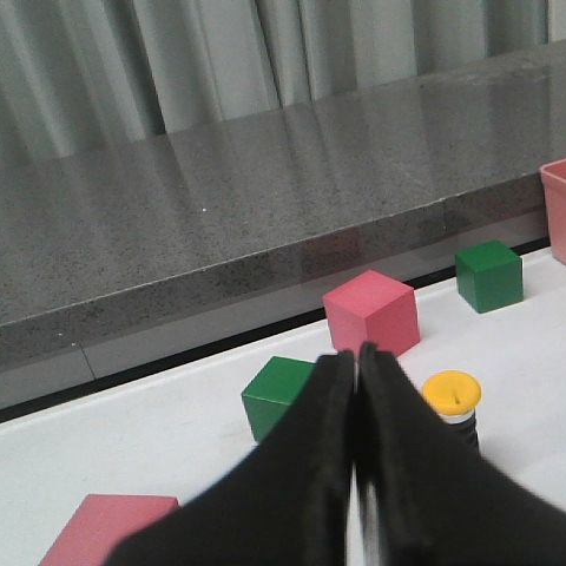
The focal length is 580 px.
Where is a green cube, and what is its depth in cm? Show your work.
Position in the image: (488, 270)
Endpoints: (480, 244), (498, 307)
Apparent size = √((498 - 480)² + (307 - 244)²) = 66 px
True size ≈ 6.5 cm
Depth = focal length · true size / apparent size = 580 · 6.5 / 66 = 57.1 cm
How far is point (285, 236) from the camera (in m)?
0.564
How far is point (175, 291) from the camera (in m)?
0.531
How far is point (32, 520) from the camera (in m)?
0.426
